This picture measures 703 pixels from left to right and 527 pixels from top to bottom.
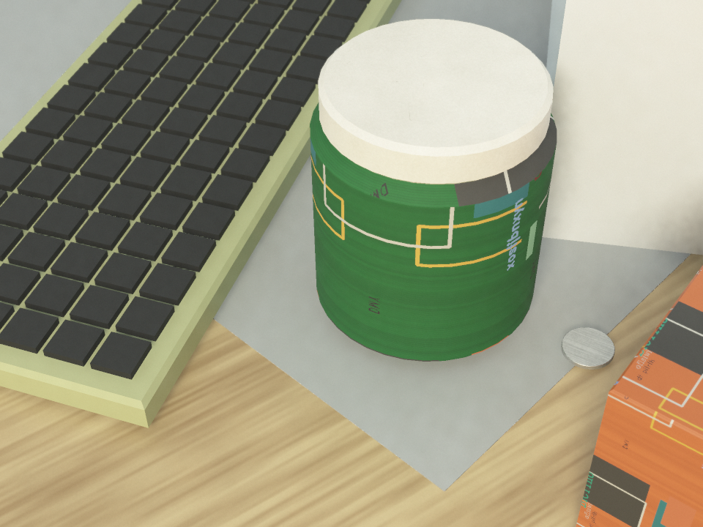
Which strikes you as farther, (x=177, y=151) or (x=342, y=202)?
(x=177, y=151)

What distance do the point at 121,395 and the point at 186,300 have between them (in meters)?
0.05

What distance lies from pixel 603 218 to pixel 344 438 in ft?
0.48

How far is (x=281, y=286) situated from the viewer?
437 millimetres

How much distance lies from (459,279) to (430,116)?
0.192ft

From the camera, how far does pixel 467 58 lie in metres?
0.37

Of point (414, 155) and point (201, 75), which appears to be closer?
point (414, 155)

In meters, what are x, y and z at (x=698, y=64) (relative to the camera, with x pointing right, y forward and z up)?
(0.124, 0.388, 0.071)

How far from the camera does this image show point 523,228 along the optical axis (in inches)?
14.63

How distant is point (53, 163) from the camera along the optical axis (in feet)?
1.53

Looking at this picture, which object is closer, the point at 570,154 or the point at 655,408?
the point at 655,408

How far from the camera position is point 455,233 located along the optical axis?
0.36 m

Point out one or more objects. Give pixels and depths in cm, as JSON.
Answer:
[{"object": "coin", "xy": [587, 348], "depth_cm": 41.0}]

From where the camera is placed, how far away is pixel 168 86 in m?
0.51

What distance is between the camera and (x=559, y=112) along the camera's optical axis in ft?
1.35

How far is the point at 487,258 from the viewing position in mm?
369

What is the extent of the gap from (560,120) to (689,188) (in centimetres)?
5.9

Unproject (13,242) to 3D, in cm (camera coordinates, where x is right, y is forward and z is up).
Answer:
(-13.4, 43.3, 0.8)
